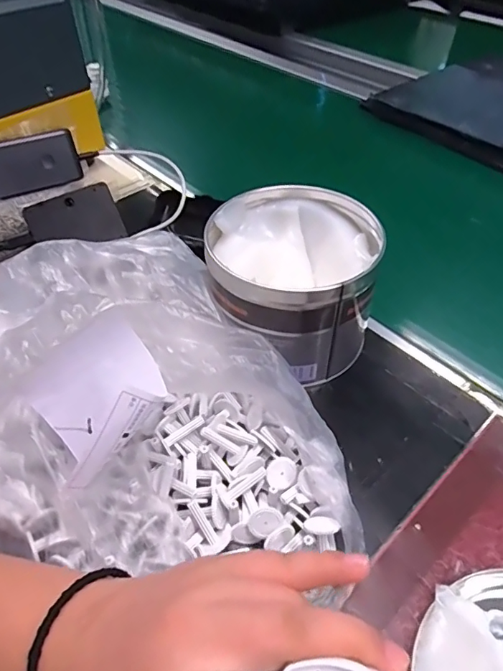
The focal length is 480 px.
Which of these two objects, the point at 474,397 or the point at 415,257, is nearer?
the point at 474,397

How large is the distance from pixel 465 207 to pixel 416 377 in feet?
1.474

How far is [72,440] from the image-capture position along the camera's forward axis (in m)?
0.293

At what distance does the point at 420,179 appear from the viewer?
2.354ft

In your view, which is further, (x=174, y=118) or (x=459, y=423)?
(x=174, y=118)

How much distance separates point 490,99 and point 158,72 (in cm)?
95.4

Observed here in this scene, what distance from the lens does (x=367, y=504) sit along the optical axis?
1.007ft

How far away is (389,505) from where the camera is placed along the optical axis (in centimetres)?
30.7

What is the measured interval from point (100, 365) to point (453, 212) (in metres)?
0.629

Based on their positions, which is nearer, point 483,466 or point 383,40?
point 483,466

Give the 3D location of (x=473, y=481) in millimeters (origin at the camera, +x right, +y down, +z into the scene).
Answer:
(148, 97, 318)

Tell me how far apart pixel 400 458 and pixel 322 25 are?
46.07 inches

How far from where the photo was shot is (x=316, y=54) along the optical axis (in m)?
0.973

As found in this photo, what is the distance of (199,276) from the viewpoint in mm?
361

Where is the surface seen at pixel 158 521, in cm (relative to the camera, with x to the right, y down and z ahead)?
(-5.5, 11.1, 28.4)

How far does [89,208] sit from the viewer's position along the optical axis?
1.417ft

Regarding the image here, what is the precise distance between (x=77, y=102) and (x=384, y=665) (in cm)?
58.4

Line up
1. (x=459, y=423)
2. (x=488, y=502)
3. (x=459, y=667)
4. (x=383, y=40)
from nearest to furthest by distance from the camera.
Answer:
(x=459, y=667)
(x=488, y=502)
(x=459, y=423)
(x=383, y=40)

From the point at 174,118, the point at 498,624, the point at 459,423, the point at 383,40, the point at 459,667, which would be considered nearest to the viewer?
the point at 459,667

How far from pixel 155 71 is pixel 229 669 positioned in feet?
4.718

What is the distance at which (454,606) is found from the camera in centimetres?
24.8

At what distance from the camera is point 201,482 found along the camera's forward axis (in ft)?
1.016

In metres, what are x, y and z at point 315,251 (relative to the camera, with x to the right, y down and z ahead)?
(0.052, -0.069, 0.390)
